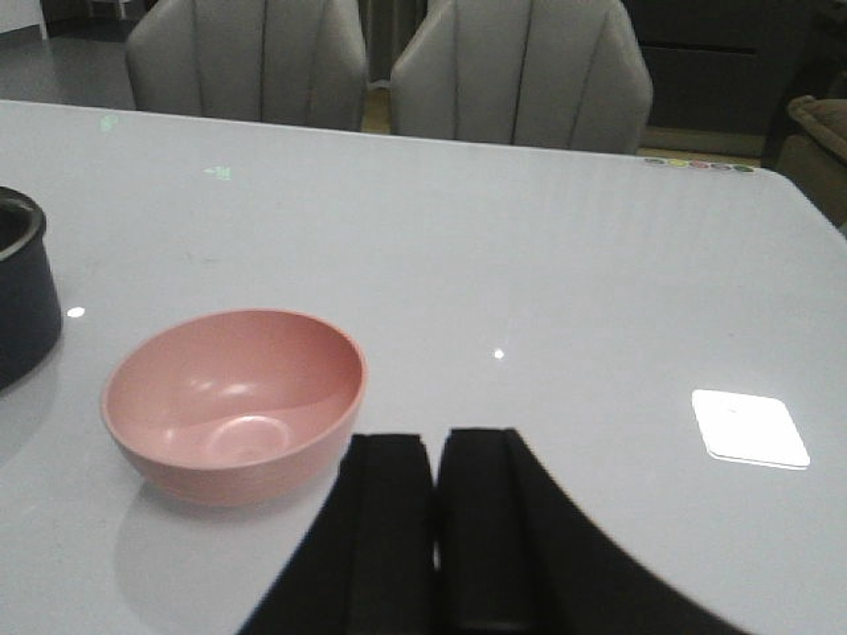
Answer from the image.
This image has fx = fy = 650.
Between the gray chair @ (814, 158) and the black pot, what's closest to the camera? The black pot
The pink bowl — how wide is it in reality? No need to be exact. 13 cm
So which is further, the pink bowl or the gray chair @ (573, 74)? The gray chair
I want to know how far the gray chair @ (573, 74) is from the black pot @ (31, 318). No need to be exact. 103 cm
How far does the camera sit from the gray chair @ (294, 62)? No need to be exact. 130 cm
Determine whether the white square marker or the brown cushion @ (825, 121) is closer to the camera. The white square marker
